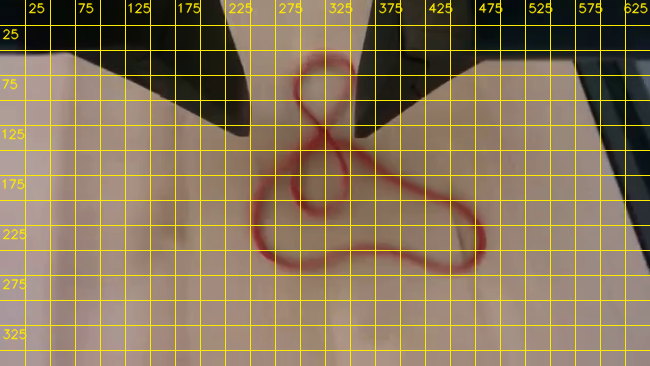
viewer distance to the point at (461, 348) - 4.0 inches
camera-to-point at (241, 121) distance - 3.8 inches
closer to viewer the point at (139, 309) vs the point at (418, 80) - the point at (418, 80)
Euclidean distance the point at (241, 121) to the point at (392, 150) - 2.1 inches
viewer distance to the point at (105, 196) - 4.8 inches
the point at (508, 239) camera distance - 4.3 inches
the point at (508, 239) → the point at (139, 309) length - 5.0 inches
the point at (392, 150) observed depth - 4.7 inches
